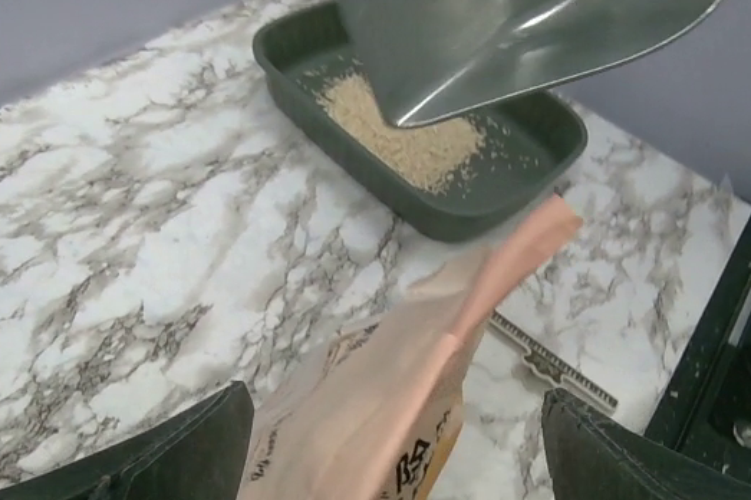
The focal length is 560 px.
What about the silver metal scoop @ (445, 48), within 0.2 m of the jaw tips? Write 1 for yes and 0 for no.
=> 1
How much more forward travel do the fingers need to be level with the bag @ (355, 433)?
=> 0.9 cm
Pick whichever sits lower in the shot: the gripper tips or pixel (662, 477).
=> pixel (662, 477)
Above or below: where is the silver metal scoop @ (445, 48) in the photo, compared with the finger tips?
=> above
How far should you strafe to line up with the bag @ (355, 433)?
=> 1.4 cm to the left
